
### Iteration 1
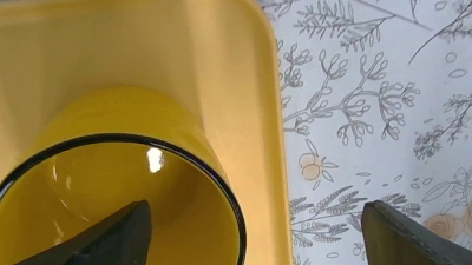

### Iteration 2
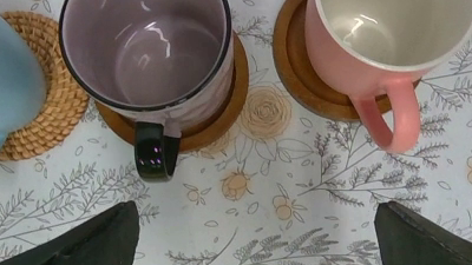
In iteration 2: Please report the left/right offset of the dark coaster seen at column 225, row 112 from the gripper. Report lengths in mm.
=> Looks like 23 millimetres to the left.
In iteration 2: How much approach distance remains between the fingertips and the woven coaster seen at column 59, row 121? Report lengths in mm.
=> Roughly 142 millimetres.
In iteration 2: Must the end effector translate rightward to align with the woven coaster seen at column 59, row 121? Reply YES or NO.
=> NO
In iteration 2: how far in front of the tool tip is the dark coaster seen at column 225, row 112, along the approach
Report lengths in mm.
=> Around 145 millimetres to go.
